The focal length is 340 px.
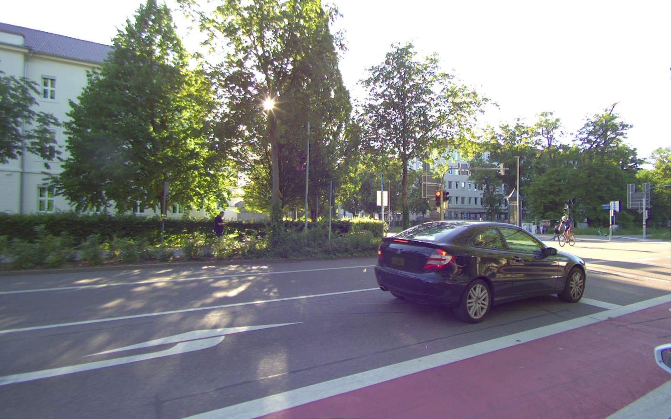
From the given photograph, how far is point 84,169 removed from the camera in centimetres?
1783

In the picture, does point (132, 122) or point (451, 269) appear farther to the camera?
point (132, 122)

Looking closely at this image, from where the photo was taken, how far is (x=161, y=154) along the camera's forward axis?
16752 mm

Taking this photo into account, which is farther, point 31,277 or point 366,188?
point 366,188

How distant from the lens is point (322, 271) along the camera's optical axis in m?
9.13

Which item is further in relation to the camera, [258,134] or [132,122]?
[132,122]

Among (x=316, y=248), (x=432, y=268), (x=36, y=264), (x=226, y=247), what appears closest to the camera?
(x=432, y=268)

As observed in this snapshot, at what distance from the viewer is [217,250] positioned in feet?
40.2

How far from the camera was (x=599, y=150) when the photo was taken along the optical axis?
46.8 metres

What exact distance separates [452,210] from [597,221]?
98.9ft

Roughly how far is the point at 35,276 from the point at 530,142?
2385 inches

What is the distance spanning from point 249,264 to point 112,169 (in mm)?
9419

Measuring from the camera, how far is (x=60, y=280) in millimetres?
7888

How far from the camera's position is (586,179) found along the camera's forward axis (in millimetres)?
46454

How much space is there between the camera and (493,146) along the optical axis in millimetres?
64214

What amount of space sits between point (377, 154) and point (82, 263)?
12867 mm

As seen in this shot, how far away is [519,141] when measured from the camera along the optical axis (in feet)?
207

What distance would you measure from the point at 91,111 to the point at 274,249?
40.3ft

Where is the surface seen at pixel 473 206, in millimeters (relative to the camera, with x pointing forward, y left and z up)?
(78865, -31106, 1160)

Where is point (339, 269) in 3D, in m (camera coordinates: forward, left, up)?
(9.58, -0.05, -1.54)

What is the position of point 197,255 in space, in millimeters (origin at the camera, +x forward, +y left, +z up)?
(11987, 4900, -1467)

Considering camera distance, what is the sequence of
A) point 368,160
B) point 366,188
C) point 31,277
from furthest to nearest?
point 366,188 > point 368,160 > point 31,277

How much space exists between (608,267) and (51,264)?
16.0m
